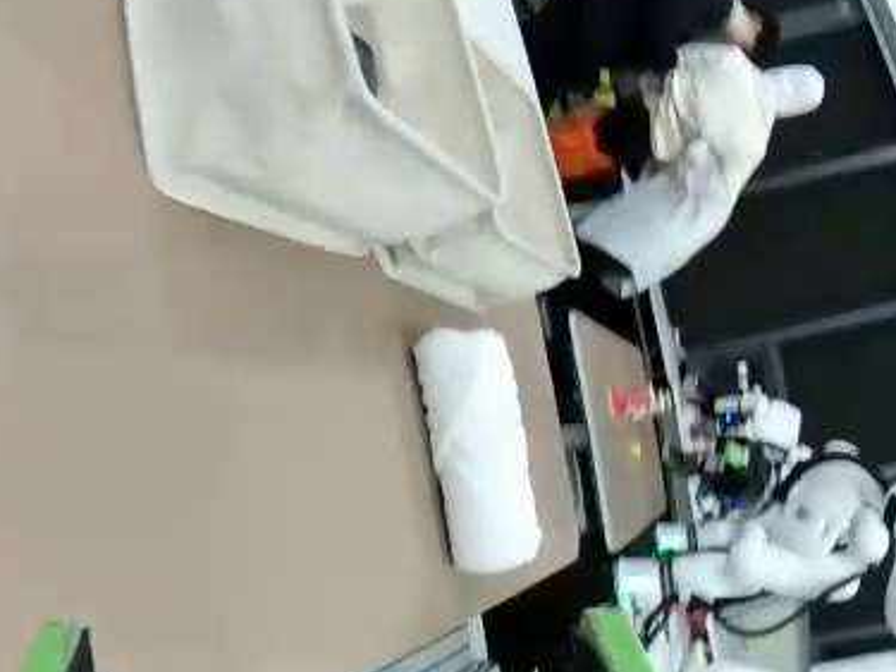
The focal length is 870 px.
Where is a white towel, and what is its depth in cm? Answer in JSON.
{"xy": [479, 448], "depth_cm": 73.2}
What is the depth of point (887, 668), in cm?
345.8
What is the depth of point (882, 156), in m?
3.740
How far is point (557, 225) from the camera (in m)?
0.934
